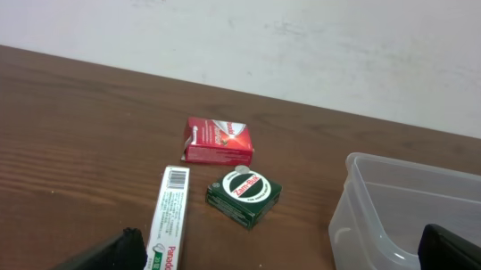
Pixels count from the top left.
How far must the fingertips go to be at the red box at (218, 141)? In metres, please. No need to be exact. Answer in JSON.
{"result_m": 0.30}

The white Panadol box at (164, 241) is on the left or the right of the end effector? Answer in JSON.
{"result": "left"}

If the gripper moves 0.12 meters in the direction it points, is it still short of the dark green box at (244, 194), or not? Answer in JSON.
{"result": true}

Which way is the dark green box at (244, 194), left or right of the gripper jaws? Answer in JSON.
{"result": "left"}

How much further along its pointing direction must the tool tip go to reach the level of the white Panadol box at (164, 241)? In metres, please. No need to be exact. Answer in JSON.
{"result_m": 0.09}

